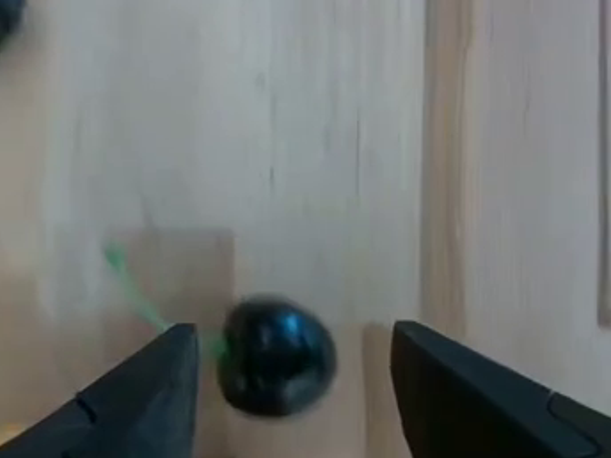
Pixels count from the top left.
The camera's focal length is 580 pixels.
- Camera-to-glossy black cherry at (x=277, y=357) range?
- 11.4 centimetres.
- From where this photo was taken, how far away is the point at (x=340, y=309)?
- 13.5 centimetres.
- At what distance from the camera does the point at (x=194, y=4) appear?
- 13.5 centimetres.
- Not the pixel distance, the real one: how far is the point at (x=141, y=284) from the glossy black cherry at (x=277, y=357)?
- 3.7 centimetres.
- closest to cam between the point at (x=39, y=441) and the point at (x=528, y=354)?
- The point at (x=39, y=441).
